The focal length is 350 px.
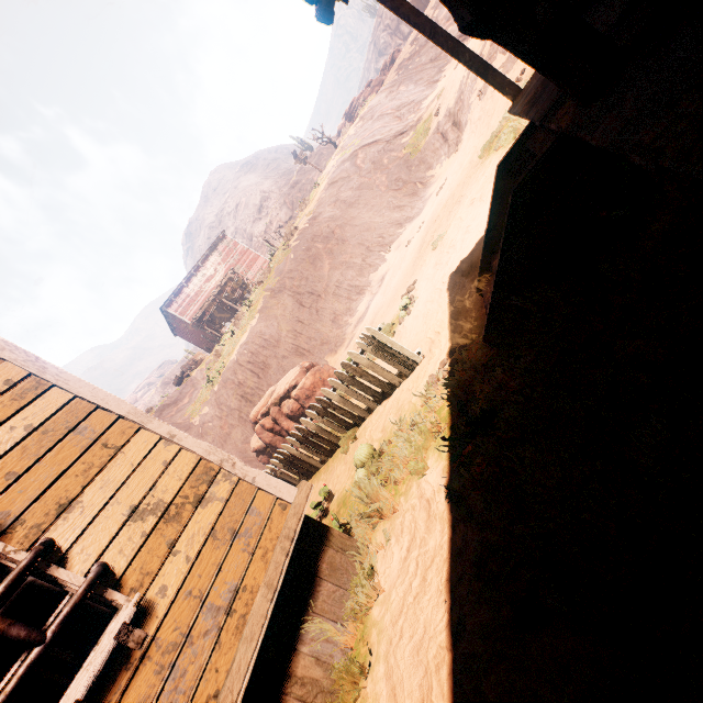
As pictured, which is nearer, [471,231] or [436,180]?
[471,231]

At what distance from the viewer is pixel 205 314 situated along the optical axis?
110ft

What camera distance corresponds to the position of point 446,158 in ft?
56.3

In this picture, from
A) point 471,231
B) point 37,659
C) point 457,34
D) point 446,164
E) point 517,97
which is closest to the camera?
point 37,659

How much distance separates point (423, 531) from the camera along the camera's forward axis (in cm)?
313

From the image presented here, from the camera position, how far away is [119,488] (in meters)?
2.99

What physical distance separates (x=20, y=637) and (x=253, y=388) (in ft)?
51.4

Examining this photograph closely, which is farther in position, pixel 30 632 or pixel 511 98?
pixel 511 98

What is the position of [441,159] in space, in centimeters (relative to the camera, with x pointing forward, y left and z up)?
(1755, -447, 957)

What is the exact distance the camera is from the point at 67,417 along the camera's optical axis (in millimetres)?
3156

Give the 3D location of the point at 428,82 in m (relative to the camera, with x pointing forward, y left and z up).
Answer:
(22.86, -5.04, 17.47)

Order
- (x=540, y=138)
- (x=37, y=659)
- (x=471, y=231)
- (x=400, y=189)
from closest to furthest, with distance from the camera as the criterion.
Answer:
(x=37, y=659) < (x=540, y=138) < (x=471, y=231) < (x=400, y=189)

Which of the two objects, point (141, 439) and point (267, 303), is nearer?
point (141, 439)

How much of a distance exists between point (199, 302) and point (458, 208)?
98.6 ft

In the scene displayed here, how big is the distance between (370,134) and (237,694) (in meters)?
26.6

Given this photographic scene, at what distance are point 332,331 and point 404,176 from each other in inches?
376

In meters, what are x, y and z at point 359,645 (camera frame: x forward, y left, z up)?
(3.05, -0.07, -2.55)

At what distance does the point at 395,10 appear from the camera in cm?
432

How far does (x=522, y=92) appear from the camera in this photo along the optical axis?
4.33 m

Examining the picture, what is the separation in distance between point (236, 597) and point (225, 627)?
0.68 ft

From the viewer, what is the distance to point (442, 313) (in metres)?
5.90

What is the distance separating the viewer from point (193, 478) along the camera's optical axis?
3.34 m

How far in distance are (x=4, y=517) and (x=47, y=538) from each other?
339 mm
